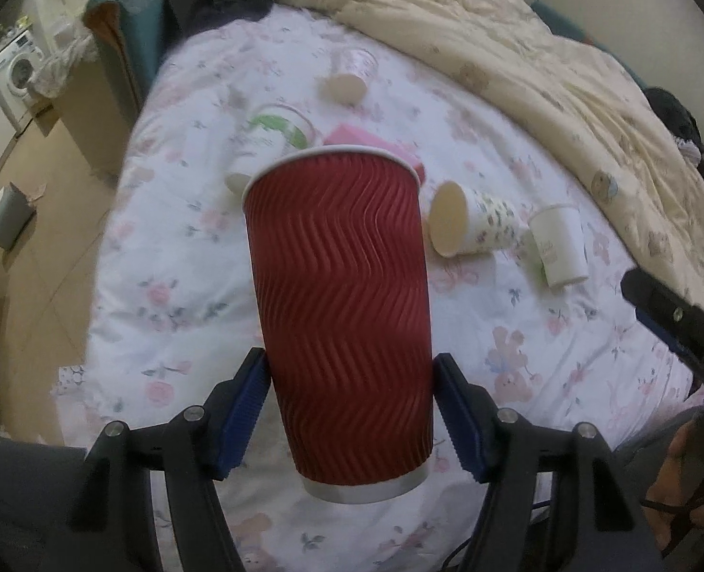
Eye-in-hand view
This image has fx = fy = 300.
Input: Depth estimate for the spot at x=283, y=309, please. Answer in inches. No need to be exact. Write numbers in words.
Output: Four inches
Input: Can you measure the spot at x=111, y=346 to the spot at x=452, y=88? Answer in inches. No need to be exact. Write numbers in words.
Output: Twenty-three inches
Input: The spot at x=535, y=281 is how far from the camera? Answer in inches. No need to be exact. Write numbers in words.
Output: Eleven inches
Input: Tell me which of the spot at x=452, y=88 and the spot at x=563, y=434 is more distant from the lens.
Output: The spot at x=452, y=88
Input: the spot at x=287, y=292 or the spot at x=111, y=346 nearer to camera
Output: The spot at x=287, y=292
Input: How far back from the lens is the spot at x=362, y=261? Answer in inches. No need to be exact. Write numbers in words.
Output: Four inches
